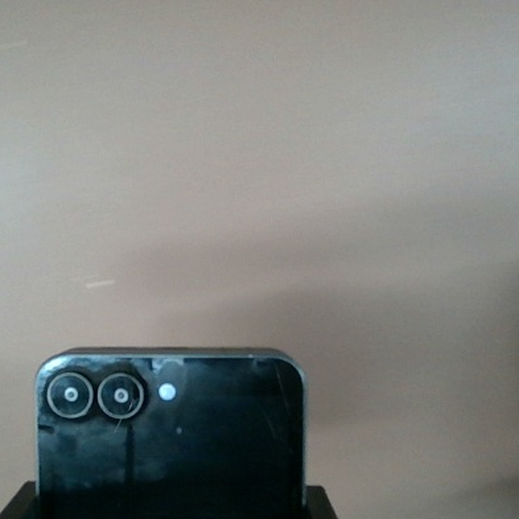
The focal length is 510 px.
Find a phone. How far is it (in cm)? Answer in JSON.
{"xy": [172, 481], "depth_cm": 14.2}
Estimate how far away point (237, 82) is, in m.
0.290
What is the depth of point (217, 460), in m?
0.142
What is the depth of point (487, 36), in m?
0.299
